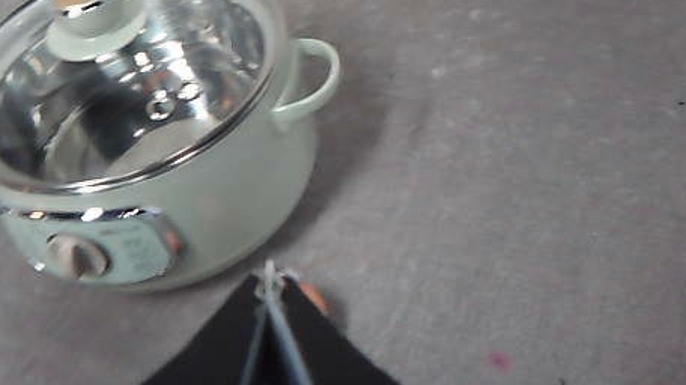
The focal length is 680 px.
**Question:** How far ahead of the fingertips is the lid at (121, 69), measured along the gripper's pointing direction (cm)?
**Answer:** 41.5 centimetres.

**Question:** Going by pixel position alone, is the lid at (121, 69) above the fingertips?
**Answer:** Yes.

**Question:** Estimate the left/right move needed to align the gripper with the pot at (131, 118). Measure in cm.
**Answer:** 11.8 centimetres to the left.

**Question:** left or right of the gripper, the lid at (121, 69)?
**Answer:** Left.

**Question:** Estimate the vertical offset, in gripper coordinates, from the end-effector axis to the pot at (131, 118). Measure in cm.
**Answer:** 10.0 centimetres down.

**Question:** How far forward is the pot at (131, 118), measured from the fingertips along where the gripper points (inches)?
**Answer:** 16.5 inches.

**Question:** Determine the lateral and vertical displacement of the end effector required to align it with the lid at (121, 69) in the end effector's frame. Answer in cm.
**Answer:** 12.2 centimetres to the left and 5.8 centimetres down.

